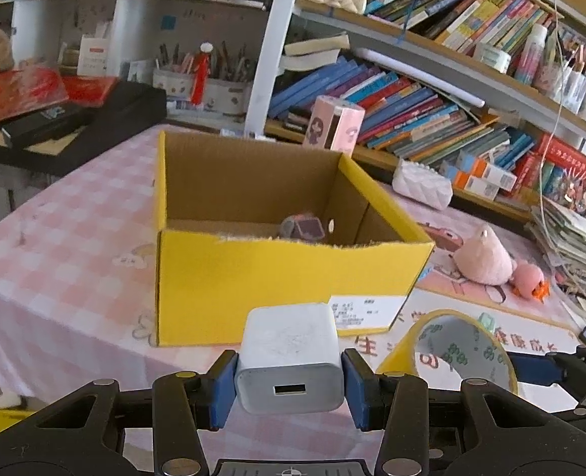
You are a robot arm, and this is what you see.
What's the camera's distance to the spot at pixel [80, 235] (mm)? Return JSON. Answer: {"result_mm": 395}
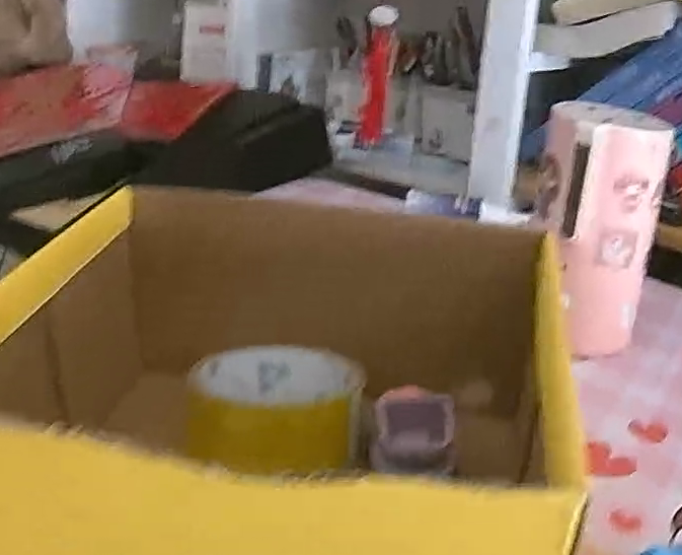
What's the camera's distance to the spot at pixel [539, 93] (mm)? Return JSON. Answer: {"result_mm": 738}
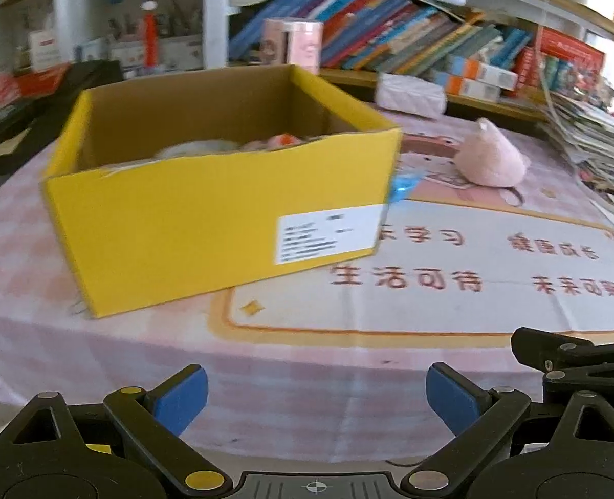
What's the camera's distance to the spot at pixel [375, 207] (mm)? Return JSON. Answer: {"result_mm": 296}
